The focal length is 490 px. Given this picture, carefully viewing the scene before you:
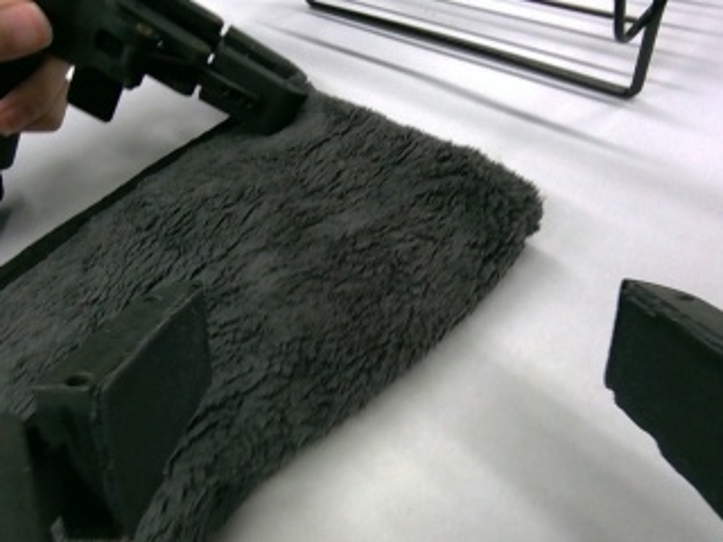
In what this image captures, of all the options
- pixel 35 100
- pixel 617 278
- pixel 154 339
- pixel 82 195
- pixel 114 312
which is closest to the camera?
pixel 154 339

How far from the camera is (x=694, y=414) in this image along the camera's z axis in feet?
0.245

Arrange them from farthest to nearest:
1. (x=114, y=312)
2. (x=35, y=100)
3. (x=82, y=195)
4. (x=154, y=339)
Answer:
(x=82, y=195) → (x=35, y=100) → (x=114, y=312) → (x=154, y=339)

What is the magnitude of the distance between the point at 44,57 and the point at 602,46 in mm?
230

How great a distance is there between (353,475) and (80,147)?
242 millimetres

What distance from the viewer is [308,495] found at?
139 mm

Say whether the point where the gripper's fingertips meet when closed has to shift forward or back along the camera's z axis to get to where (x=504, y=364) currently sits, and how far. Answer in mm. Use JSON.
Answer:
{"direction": "forward", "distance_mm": 33}

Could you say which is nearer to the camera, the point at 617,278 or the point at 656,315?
the point at 656,315

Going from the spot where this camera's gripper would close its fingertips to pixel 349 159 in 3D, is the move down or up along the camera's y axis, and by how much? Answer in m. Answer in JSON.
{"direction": "up", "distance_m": 0.049}

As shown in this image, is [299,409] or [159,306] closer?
[159,306]

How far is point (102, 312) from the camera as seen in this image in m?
0.173

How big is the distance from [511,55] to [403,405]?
165 mm

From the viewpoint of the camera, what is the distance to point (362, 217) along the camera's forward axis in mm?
169

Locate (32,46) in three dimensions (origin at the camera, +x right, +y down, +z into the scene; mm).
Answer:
(-118, -81, 175)

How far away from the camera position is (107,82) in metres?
0.196

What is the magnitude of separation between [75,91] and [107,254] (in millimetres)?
70

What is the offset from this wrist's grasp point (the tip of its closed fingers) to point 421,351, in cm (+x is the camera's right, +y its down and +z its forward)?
(0.9, 1.8, 3.7)

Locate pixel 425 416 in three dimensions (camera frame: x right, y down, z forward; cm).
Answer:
(1.9, 4.2, 14.3)

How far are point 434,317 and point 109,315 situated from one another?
0.113 m

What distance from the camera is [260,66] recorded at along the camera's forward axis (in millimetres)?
205

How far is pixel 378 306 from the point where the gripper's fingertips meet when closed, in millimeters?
41

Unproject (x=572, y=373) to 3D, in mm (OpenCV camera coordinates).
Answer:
(60, 29, 139)

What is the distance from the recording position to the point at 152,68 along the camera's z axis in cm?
18.8

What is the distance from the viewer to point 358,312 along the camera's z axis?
152 millimetres

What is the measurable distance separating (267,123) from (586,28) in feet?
0.497

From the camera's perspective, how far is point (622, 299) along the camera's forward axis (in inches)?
3.51

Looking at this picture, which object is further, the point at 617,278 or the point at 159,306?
the point at 617,278
